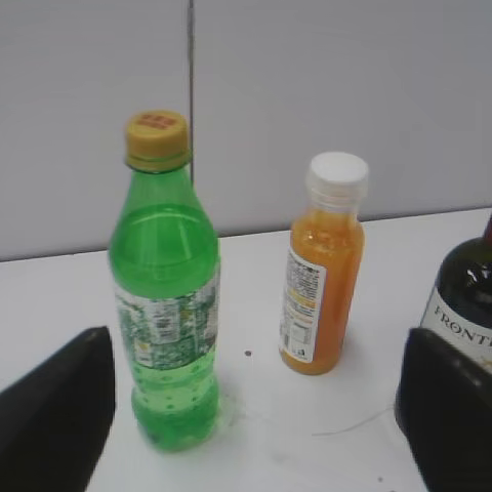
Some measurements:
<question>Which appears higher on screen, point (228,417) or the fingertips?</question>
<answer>The fingertips are higher in the picture.</answer>
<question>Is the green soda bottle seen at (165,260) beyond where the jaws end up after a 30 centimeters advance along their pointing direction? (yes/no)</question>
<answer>no</answer>
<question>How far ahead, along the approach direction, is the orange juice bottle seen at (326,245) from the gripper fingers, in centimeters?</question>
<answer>The orange juice bottle seen at (326,245) is 18.7 centimeters ahead.</answer>
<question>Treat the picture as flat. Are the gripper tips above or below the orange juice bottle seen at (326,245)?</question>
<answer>The gripper tips appear below the orange juice bottle seen at (326,245) in the picture.</answer>
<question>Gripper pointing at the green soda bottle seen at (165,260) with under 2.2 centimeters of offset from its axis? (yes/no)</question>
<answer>no</answer>
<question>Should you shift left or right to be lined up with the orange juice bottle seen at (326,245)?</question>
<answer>Pretty sure it's right.</answer>
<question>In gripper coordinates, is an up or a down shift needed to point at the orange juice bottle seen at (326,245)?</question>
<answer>In the gripper's frame, the vertical direction toward the orange juice bottle seen at (326,245) is down.</answer>
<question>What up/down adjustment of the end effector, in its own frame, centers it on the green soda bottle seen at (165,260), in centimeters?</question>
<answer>The gripper's vertical error to the green soda bottle seen at (165,260), expressed in its own frame, is 2.6 centimeters down.</answer>
